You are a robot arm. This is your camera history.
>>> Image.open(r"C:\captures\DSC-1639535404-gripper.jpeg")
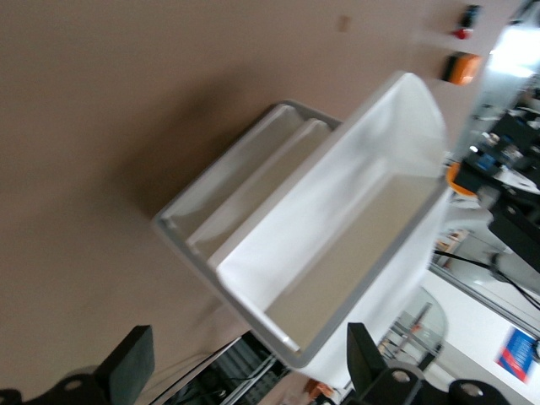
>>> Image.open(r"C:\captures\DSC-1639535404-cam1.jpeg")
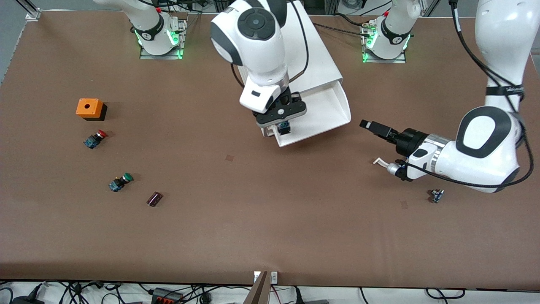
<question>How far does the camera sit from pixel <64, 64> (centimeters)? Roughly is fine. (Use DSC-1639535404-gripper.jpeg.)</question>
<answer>29 cm</answer>
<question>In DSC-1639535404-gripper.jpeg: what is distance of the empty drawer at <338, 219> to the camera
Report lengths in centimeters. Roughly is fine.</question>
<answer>40 cm</answer>
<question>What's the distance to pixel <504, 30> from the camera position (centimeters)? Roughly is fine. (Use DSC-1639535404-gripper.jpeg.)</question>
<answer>122 cm</answer>
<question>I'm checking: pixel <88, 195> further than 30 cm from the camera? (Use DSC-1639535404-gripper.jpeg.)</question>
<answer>Yep</answer>
